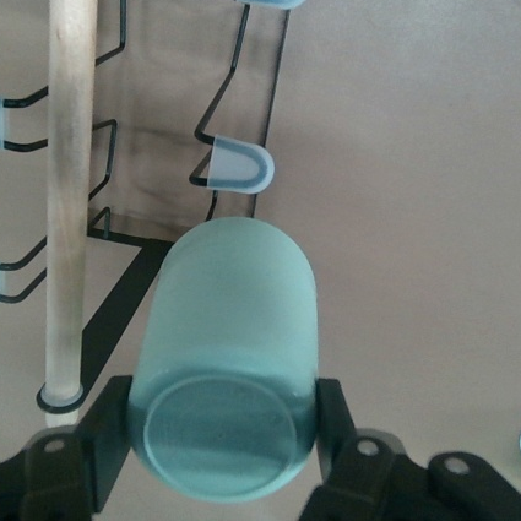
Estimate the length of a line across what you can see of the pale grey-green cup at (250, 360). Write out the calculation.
Actual size ≈ 5.4 cm
Edges: (140, 355), (317, 363)
Size in the image = √((317 - 140)² + (363 - 355)²) = 177 px
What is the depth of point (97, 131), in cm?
32.8
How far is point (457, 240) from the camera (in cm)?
34.5
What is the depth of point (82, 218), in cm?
16.1
